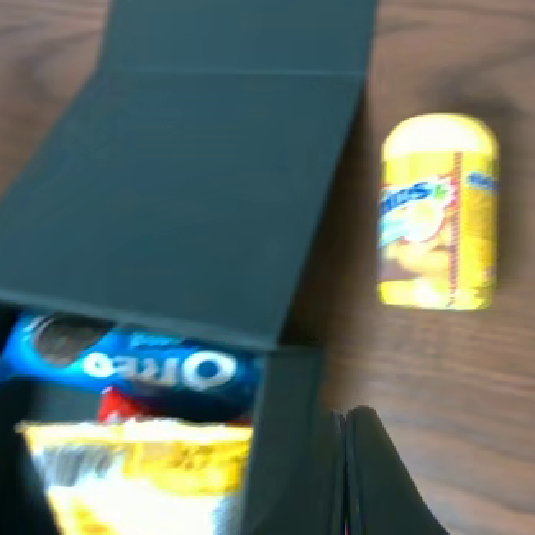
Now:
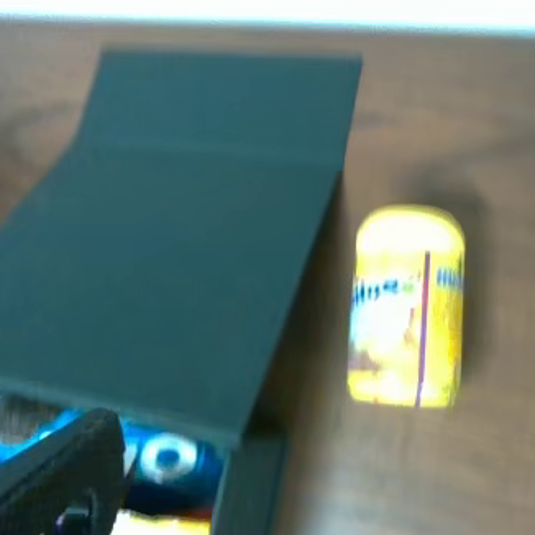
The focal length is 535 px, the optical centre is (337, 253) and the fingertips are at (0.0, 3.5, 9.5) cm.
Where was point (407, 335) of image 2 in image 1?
[439, 242]
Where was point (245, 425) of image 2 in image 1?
[279, 334]
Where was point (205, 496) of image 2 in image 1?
[246, 402]
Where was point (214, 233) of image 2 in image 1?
[238, 153]
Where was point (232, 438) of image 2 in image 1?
[267, 347]
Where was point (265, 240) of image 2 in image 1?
[290, 156]
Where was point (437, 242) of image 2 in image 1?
[467, 149]
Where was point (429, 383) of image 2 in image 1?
[462, 287]
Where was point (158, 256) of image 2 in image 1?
[185, 179]
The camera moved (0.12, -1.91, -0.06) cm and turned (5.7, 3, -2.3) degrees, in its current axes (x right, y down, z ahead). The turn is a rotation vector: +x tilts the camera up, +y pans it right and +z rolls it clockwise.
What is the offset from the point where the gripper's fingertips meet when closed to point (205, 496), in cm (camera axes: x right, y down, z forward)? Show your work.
Same point in image 1: (246, 402)
Lens distortion: small
With the camera's turn undone = (246, 402) rotated by (-5.7, -3, 2.3) degrees = (206, 459)
Shift in y = 459 - 496 = -37 px
Pixels from centre = 459 - 253 = 206 px
Depth = (focal length × move down - pixels from centre × move ahead) / shift = (535 × (-1.91) - 206 × (-0.06)) / (-37) = (-1021.85 - (-12.36)) / (-37) = -1009.49 / (-37) = 27.3 cm
Right of the camera = (x - centre x) × depth / focal length = (205 - 337) × 27.3 / 535 = -6.7 cm
Down from the camera = (y - centre y) × depth / focal length = (496 - 253) × 27.3 / 535 = 12.4 cm
Offset = (right, down, depth) - fingertips = (-6.7, 12.4, 27.3) - (0.0, 3.5, 9.5) = (-6.7, 8.9, 17.8) cm
Between the fingers? no
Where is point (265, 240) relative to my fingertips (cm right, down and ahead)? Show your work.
Same point in image 1: (290, 156)
Lens distortion: small
With the camera's turn undone = (290, 156) rotated by (-5.7, -3, 2.3) degrees = (265, 207)
Shift in y = 207 - 240 = -33 px
Pixels from centre = 207 - 253 = -46 px
Depth = (focal length × move down - pixels from centre × move ahead) / shift = (535 × (-1.91) - (-46) × (-0.06)) / (-33) = (-1021.85 - 2.76) / (-33) = -1024.61 / (-33) = 31.0 cm
Right of the camera = (x - centre x) × depth / focal length = (265 - 337) × 31.0 / 535 = -4.2 cm
Down from the camera = (y - centre y) × depth / focal length = (240 - 253) × 31.0 / 535 = -0.8 cm
Offset = (right, down, depth) - fingertips = (-4.2, -0.8, 31.0) - (0.0, 3.5, 9.5) = (-4.2, -4.3, 21.5) cm
Between the fingers? no
